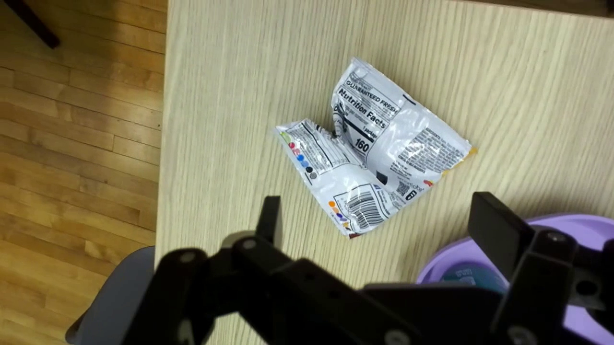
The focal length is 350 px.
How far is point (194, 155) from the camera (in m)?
0.326
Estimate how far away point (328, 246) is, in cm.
32.3
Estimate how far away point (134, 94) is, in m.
1.113
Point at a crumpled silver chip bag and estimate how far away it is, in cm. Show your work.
Position in the image: (398, 139)
Edge pixels: (311, 191), (417, 102)
Apparent size = √((417 − 311)² + (191 − 102)²) = 138 px
Real size ≈ 11.0 cm
Depth = focal length × real size ÷ apparent size = 350 × 11.0 ÷ 138 = 27.9 cm
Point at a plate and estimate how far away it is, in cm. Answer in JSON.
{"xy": [575, 223], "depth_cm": 27.5}
